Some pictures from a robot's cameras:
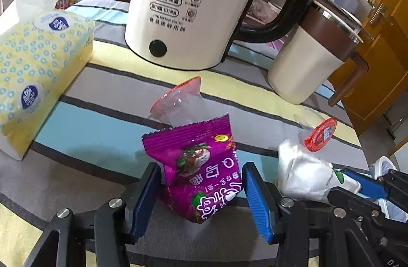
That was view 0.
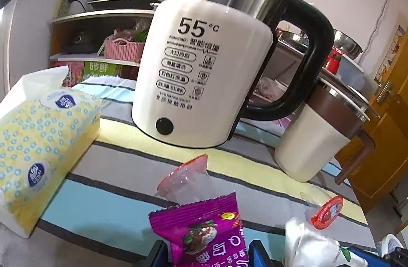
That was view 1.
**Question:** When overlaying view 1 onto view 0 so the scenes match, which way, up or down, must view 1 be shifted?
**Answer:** Up

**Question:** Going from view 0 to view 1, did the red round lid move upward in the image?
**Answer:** No

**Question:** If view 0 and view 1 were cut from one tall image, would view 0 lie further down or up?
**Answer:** Down

